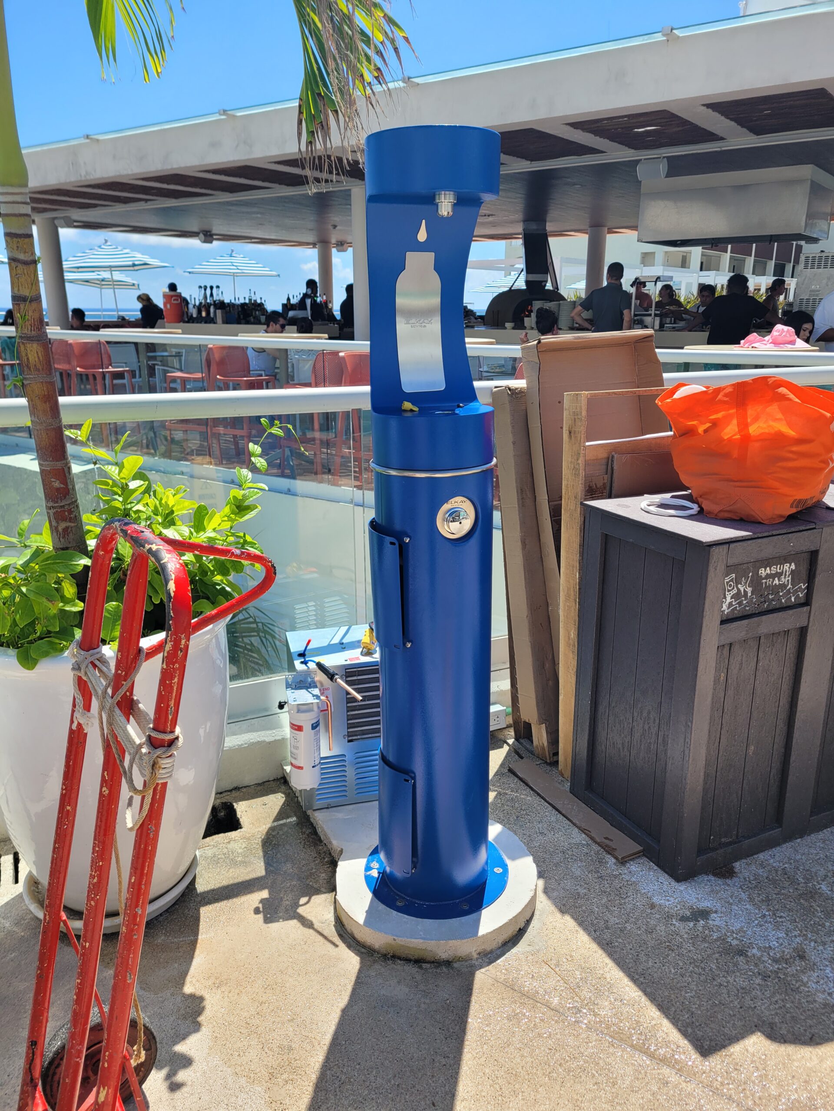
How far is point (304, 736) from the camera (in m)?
2.215
